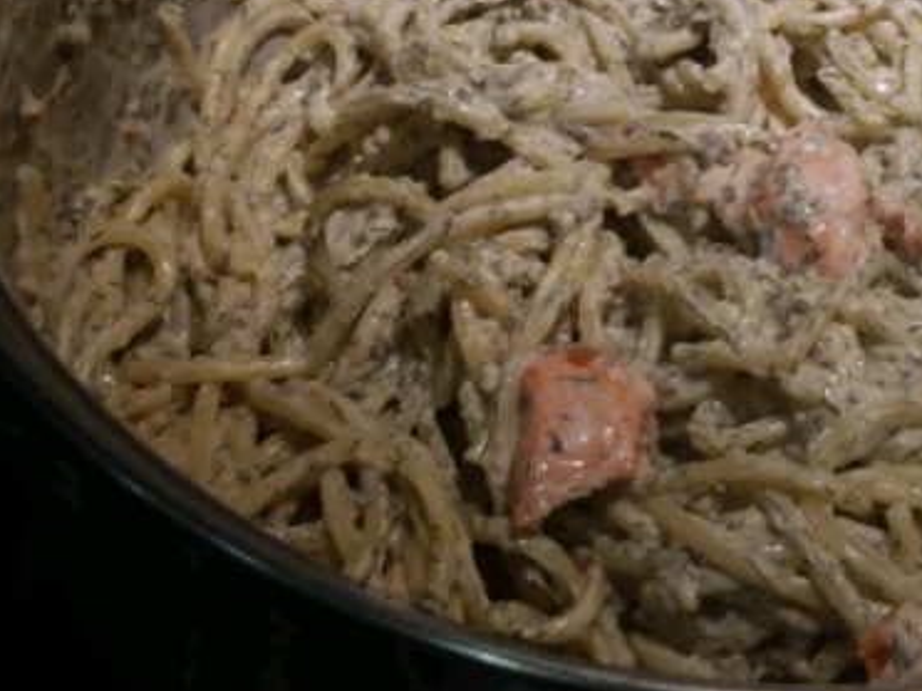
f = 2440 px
Prompt: Estimate the actual length of the salmon chunk @ 576,432.
a: 0.074 metres
b: 0.046 metres
c: 0.029 metres
Response: c

Prompt: Not the length, the width: how wide is the salmon chunk @ 576,432?
a: 0.036 metres
b: 0.020 metres
c: 0.065 metres
Response: b

